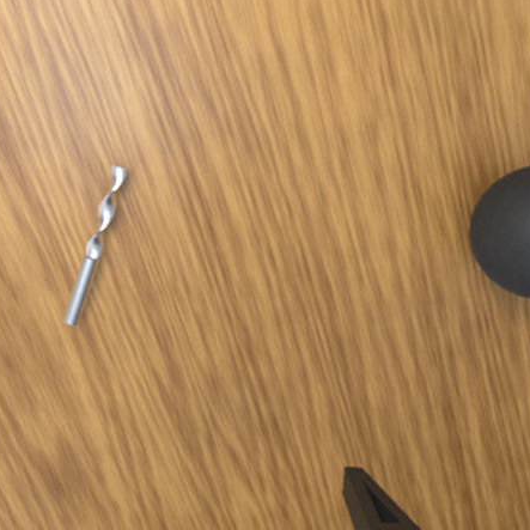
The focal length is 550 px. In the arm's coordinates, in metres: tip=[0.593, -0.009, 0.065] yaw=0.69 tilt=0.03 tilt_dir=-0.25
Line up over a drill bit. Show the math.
Drill bit: at (93, 249)
Going straight down, the gripper lands at: (179, 298)
Error right in the image ≈ -0.037 m
Error up in the image ≈ 0.026 m
Image right, in the arm's axes = (cos(yaw), sin(yaw)) = (cos(0.69), sin(0.69)) = (0.771, 0.637)
Image up, in the arm's axes = (-sin(yaw), cos(yaw)) = (-0.637, 0.771)
Move = error right × image right + error up × image up = -0.037 × (0.771, 0.637) + 0.026 × (-0.637, 0.771) = (-0.045, -0.004) m
Goal = tip + move = (0.593, -0.009) + (-0.045, -0.004) = (0.548, -0.013) m
Distance to move = √((-0.045)² + (-0.004)²) = 0.045 m
Already lined up (within 0.02 m)? 0.045 ≥ 0.02, so no
